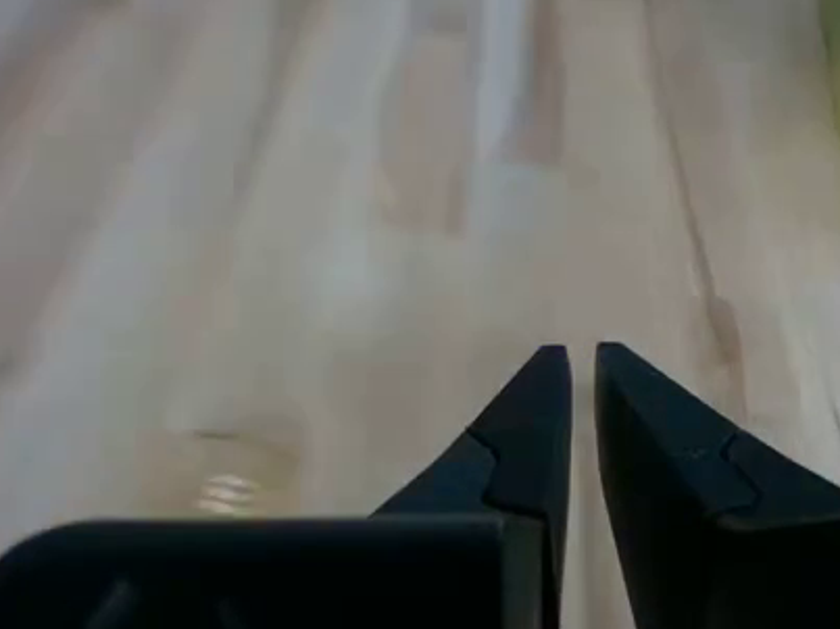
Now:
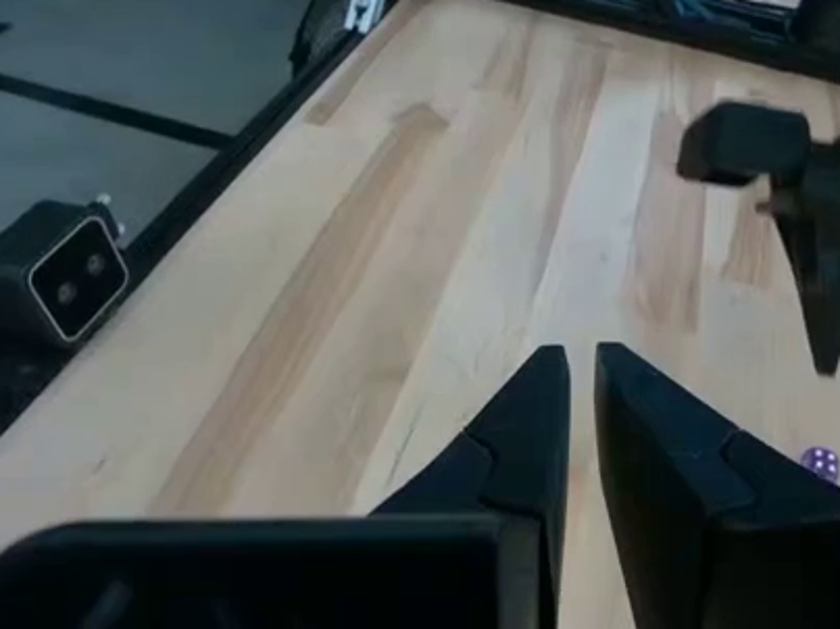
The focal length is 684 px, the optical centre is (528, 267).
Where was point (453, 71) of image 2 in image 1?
out of view
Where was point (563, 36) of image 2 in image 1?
out of view
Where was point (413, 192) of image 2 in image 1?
[65, 96]
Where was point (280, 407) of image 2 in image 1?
out of view
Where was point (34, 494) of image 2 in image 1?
out of view
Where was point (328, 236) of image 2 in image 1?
out of view
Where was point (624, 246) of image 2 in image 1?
[369, 135]
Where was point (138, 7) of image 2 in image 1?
out of view
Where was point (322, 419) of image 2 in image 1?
out of view
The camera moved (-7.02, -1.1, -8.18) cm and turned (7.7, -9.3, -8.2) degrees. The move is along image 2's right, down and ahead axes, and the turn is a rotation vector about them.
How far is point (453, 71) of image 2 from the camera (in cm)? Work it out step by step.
In image 1: out of view, so can't triangulate
Depth by eye: about 50.8 cm
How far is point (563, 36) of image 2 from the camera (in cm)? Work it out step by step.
In image 1: out of view, so can't triangulate
Depth by eye: about 57.5 cm
